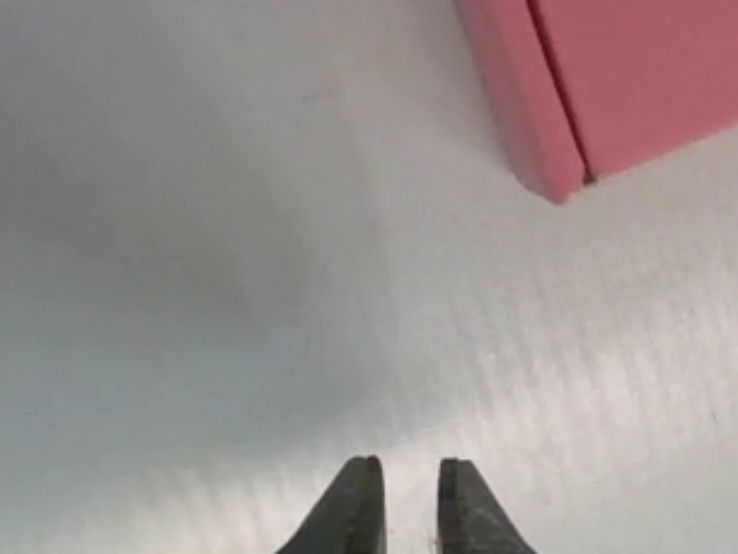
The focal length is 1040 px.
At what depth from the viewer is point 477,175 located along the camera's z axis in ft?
0.55

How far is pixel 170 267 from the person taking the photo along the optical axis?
0.17m

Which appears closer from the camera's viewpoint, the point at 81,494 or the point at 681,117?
the point at 681,117

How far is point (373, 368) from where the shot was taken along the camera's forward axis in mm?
172

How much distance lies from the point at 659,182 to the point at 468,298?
0.121ft

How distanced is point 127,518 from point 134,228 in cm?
4.9

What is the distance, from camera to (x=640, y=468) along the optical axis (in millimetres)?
182

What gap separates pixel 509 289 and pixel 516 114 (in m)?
0.03

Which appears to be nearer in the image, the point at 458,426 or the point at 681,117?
the point at 681,117

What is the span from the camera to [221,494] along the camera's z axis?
174 mm

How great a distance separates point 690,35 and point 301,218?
64 millimetres

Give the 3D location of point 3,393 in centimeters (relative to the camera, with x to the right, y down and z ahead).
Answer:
(-5.7, 1.9, 16.6)

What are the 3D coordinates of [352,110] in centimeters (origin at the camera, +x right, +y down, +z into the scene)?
(-0.2, -2.5, 16.3)

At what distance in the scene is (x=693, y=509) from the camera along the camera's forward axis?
18.5 cm

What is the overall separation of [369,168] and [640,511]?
0.261 feet

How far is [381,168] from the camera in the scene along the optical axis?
165 millimetres

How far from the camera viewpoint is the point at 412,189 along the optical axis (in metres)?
0.17

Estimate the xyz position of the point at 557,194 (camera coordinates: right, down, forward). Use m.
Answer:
(0.027, -0.012, 0.149)

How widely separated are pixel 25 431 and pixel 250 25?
73mm

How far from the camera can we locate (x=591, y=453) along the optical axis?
0.592 ft
